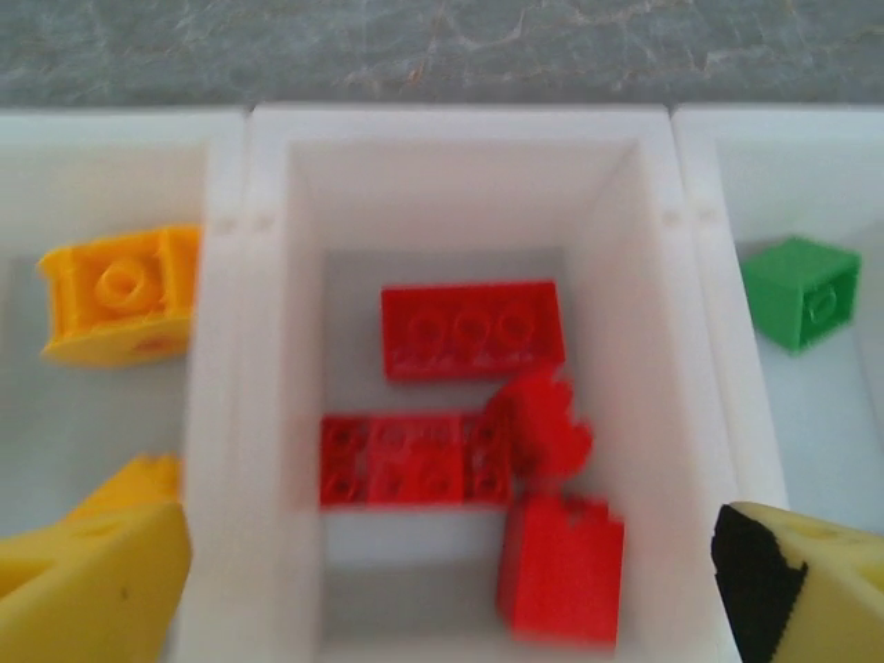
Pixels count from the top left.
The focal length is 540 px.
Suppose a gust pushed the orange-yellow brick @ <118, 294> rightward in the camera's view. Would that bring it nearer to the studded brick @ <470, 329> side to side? Yes
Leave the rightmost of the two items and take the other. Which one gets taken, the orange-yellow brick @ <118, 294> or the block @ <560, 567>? The orange-yellow brick
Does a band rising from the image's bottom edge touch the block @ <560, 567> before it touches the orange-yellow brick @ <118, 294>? Yes
